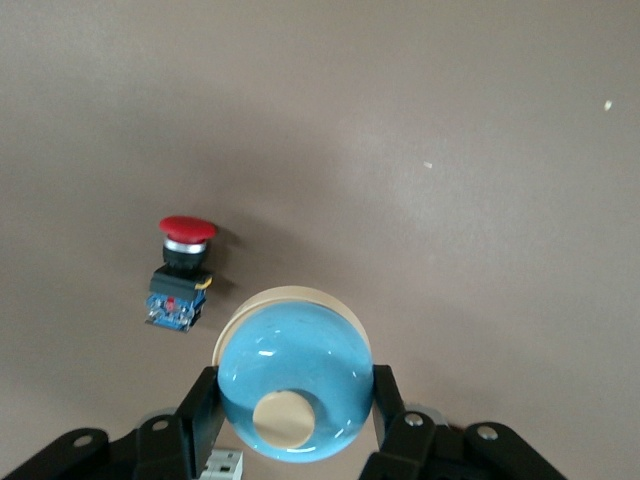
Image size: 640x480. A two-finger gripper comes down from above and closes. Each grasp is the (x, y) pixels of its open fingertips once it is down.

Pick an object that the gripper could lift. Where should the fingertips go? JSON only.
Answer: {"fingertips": [[152, 261], [227, 280]]}

